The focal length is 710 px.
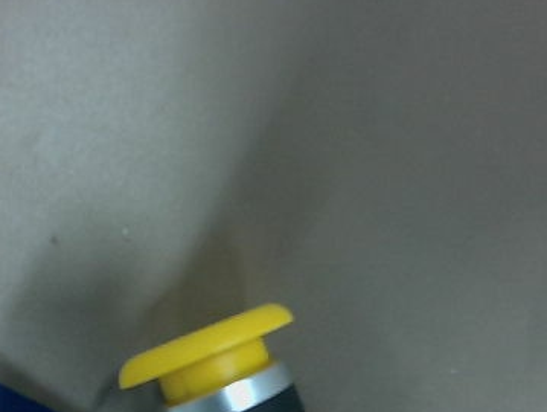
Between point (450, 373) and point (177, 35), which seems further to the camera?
point (450, 373)

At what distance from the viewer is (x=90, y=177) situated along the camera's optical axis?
15.8cm

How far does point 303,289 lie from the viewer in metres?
0.171

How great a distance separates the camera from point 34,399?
169mm

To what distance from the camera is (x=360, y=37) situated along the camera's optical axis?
158 mm

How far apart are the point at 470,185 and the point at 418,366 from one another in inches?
1.90

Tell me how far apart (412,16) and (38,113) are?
8.4 centimetres

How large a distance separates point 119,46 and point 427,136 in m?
0.072

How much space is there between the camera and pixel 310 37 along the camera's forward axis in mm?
157

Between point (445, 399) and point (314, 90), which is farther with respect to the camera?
point (445, 399)

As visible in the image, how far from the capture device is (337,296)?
172mm

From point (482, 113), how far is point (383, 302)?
5.1 centimetres

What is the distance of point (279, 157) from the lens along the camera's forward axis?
162mm

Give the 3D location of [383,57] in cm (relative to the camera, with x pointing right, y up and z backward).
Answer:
(2.4, 3.3, -16.0)

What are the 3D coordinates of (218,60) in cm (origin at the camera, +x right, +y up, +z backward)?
(-1.2, 3.1, -15.5)

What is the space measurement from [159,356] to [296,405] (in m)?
0.030

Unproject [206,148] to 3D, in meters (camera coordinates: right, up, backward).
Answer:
(-0.015, 0.013, -0.160)

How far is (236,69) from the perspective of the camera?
15.6 centimetres

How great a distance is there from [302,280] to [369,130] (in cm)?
3.9

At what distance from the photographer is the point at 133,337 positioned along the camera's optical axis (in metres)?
0.168

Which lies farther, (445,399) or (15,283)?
(445,399)
